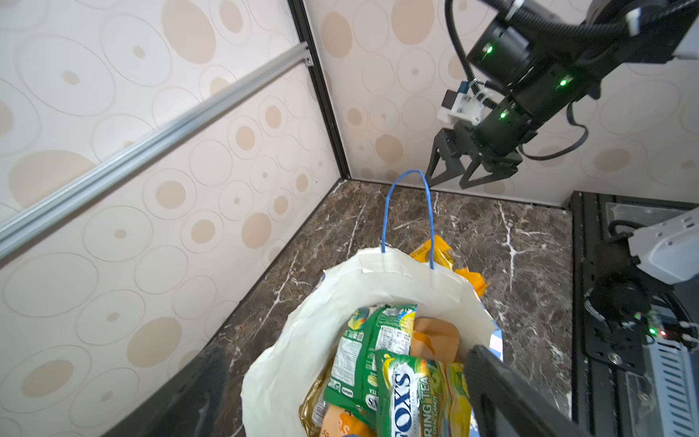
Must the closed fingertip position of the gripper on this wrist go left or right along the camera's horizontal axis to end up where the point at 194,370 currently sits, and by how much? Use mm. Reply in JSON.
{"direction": "left", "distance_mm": 47}

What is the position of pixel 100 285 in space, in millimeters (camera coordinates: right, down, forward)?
(-467, 118, 463)

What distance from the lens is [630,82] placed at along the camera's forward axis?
47.6 cm

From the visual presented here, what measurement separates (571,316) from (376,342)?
38.8cm

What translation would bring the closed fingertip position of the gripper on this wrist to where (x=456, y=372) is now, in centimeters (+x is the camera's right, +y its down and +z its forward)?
(14.6, 13.9, 22.9)

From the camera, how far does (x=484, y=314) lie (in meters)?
0.26

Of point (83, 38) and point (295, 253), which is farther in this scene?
point (295, 253)

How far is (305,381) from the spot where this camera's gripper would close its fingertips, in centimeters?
39.0

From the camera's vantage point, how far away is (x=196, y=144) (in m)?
0.56

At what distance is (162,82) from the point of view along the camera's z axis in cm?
48.4

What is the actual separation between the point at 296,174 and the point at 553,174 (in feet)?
2.43

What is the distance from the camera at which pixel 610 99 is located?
505mm

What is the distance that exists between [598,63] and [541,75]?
0.05 metres

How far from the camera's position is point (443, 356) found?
1.164 feet

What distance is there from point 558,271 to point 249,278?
30.82 inches

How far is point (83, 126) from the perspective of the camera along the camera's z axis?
0.41m

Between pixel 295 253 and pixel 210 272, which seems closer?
pixel 210 272

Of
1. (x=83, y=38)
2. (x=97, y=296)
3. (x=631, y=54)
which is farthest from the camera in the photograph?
(x=97, y=296)

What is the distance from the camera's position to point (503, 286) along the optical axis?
0.53 metres

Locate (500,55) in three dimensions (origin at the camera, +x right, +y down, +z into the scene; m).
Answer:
(0.171, -0.169, 0.271)

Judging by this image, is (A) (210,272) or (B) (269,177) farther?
(B) (269,177)

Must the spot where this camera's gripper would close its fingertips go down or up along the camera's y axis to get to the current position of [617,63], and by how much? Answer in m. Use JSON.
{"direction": "up", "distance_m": 0.183}

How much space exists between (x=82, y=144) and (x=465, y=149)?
61.0 cm

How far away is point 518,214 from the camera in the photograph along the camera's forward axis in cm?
64.1

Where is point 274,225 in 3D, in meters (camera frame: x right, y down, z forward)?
(-0.233, 0.021, 0.792)

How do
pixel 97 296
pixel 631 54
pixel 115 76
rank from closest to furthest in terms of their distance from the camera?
pixel 631 54, pixel 115 76, pixel 97 296

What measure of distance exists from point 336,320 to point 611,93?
27.32 inches
